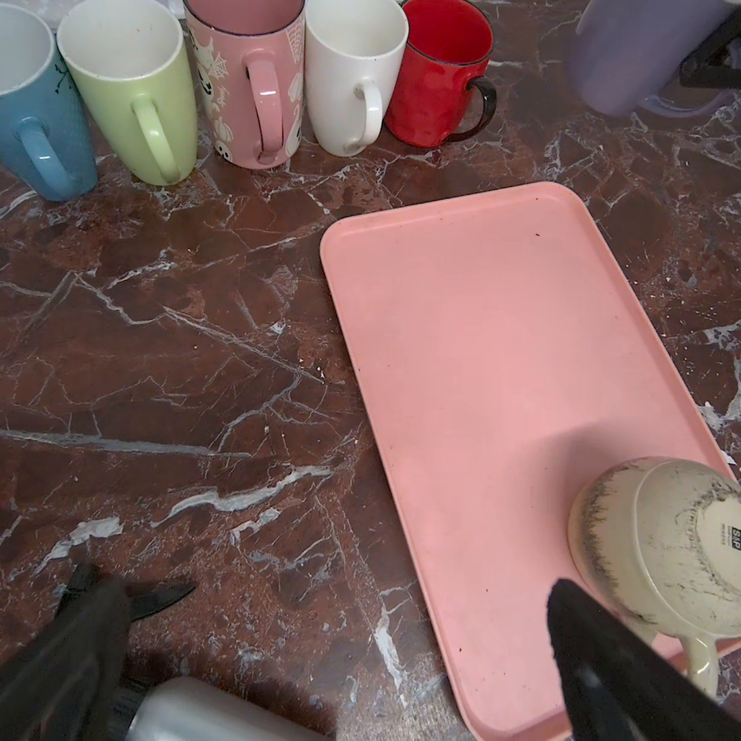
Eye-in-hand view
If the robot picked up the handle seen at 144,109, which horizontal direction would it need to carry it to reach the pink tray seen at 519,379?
Right
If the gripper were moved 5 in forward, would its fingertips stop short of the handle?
Yes
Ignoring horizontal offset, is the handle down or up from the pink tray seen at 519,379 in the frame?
Up
